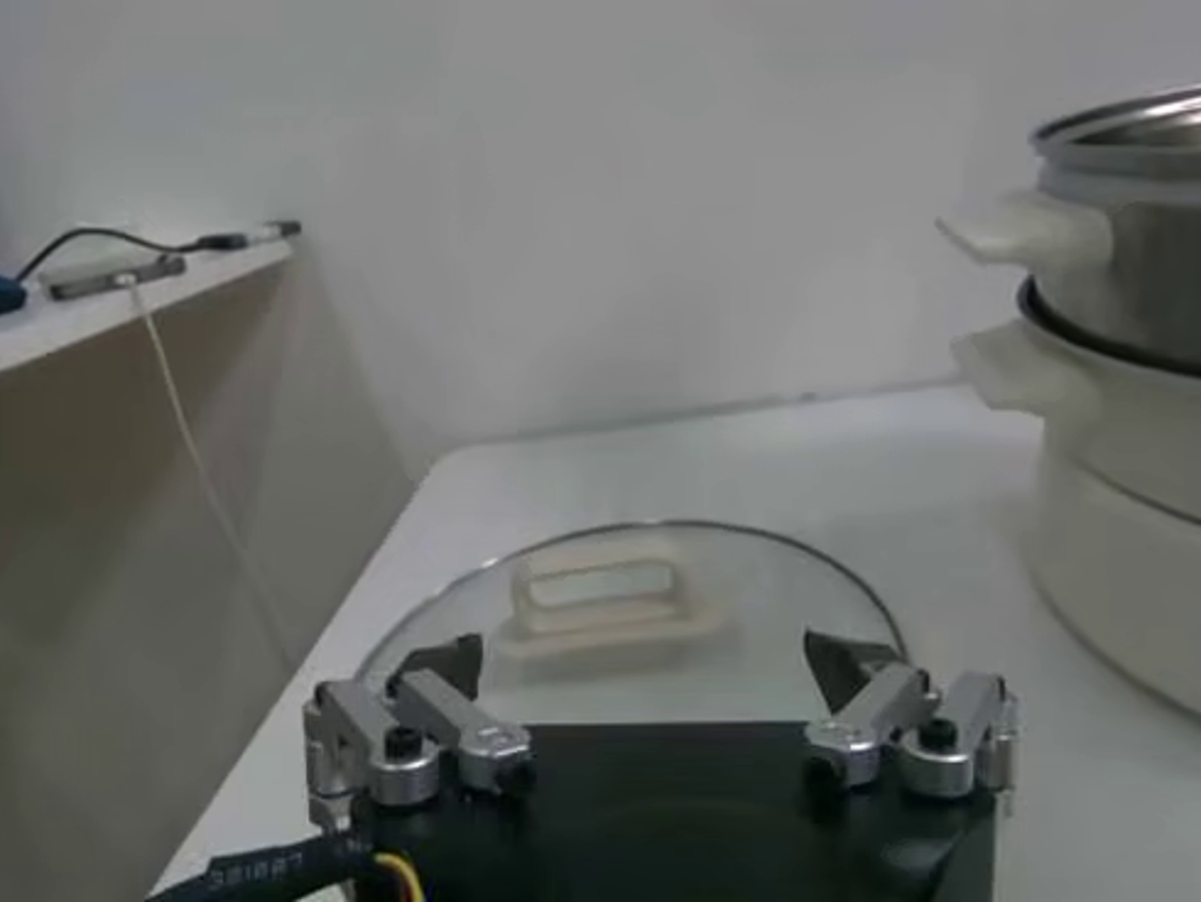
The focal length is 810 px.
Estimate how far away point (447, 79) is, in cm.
63.3
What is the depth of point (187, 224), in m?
0.703
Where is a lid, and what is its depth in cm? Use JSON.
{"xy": [640, 621], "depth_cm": 39.2}
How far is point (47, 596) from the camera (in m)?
0.881
